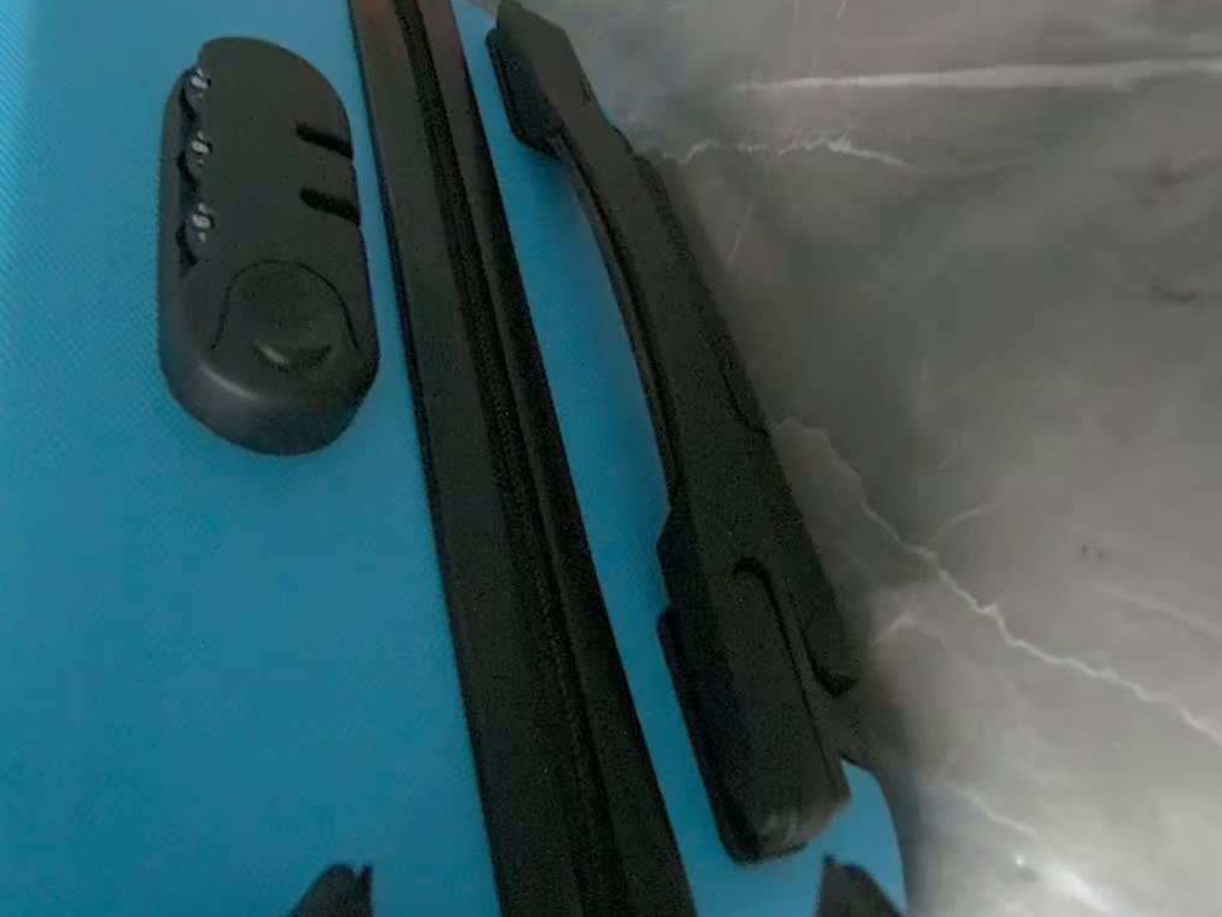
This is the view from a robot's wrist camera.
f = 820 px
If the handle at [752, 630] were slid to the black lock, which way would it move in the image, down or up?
up
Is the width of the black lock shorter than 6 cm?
yep
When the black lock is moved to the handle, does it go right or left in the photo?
right
